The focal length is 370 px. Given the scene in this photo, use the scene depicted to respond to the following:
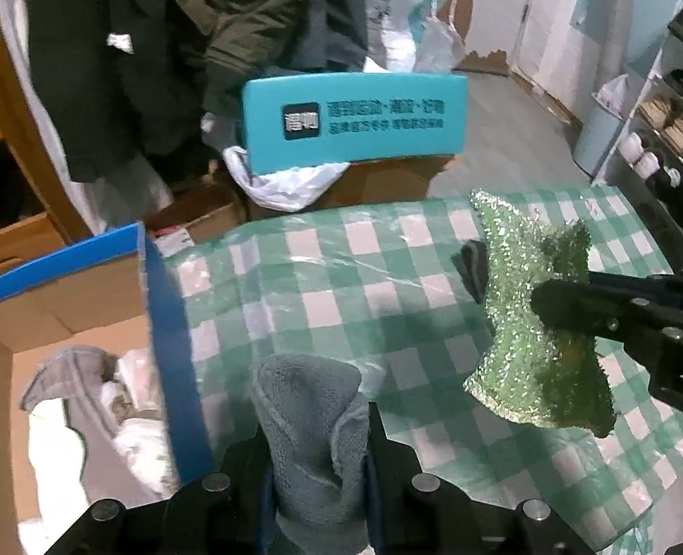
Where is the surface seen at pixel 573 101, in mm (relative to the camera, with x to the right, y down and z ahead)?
(1099, -854, 1353)

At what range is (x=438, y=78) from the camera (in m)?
0.494

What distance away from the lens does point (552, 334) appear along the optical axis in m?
0.133

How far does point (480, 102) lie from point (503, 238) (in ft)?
4.971

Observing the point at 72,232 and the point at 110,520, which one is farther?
the point at 72,232

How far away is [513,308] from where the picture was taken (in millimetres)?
139

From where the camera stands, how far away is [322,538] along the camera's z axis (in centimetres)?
7.8

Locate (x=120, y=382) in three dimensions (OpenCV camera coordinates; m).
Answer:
(-0.166, 0.076, 0.234)

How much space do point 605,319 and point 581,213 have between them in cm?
42.1

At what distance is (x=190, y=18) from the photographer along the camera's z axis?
40.7cm

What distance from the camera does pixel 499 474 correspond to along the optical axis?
259 mm

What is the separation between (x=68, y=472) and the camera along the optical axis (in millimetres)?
180

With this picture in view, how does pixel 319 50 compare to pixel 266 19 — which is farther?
pixel 319 50

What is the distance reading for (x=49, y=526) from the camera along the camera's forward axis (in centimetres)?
16.2

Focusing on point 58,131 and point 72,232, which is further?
point 72,232

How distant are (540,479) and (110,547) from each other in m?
0.327

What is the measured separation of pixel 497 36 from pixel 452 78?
141.7 centimetres

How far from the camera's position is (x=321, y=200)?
590mm

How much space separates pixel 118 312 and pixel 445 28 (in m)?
0.563

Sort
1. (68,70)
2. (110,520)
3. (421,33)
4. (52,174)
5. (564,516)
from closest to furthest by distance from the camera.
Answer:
1. (110,520)
2. (564,516)
3. (68,70)
4. (421,33)
5. (52,174)

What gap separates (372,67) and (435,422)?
48.2cm

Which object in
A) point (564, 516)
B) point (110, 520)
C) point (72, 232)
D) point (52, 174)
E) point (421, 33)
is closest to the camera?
point (110, 520)

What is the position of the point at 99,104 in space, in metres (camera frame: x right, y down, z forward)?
(-0.331, -0.255, 0.398)
